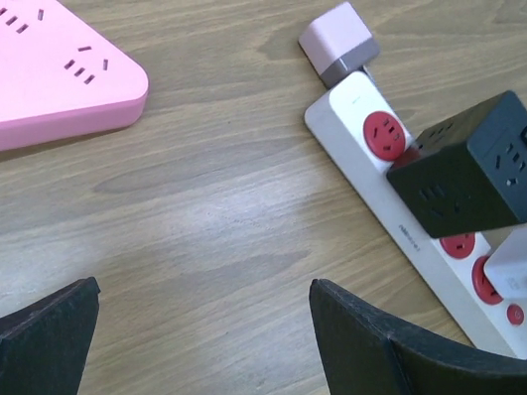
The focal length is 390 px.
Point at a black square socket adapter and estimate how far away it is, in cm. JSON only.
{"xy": [464, 178], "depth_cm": 21.4}
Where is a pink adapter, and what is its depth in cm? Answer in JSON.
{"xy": [1, 74], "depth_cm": 19.4}
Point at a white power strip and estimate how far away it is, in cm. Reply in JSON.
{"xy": [499, 328], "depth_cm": 28.2}
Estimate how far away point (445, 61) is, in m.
0.331
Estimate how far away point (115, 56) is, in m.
0.220
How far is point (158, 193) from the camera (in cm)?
25.2
